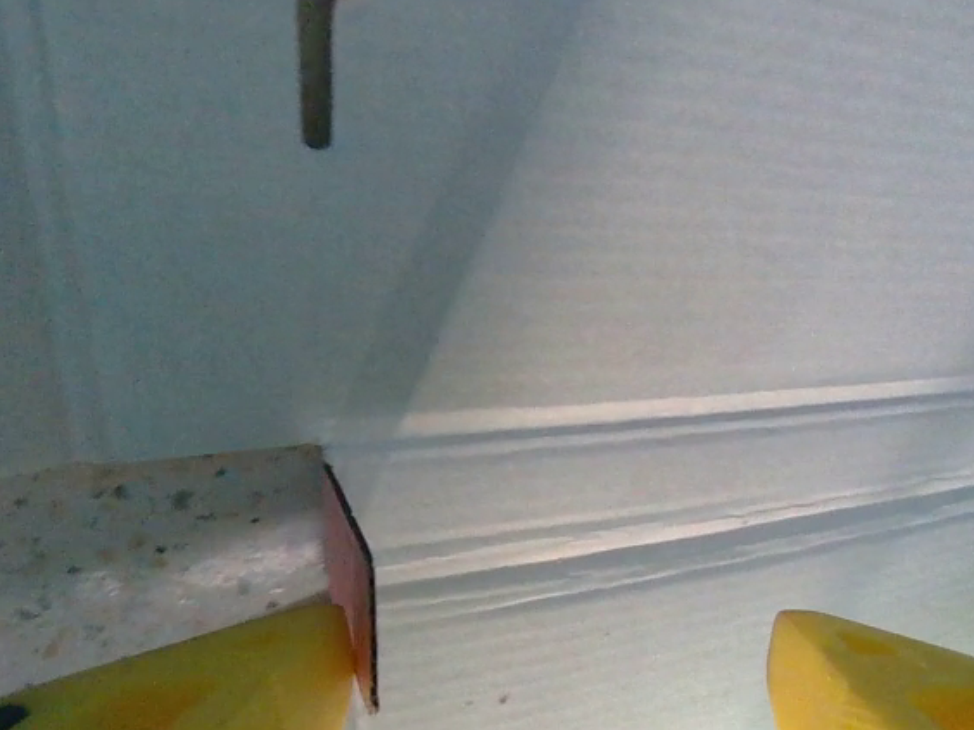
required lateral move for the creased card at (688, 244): right
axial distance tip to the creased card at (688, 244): 6 centimetres
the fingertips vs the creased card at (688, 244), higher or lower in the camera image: lower
